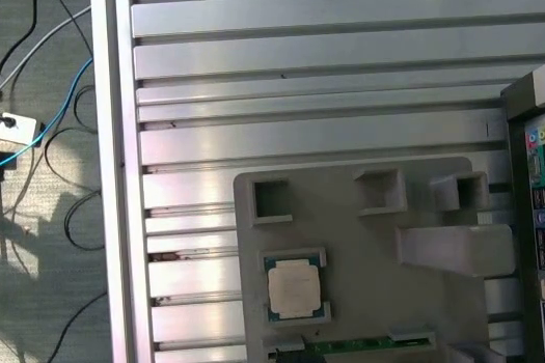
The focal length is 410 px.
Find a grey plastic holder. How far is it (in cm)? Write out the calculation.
Location: (470, 251)
Edge pixels: (455, 226), (456, 272)
Span in pixels = √((456 - 455)² + (272 - 226)²) = 46 px
True span ≈ 2.8 cm
Distance from the camera = focal length × true span / span in pixels = 410 × 2.8 / 46 = 25.0 cm
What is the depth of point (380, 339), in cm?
35.3
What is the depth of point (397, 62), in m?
0.379
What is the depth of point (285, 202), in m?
0.364
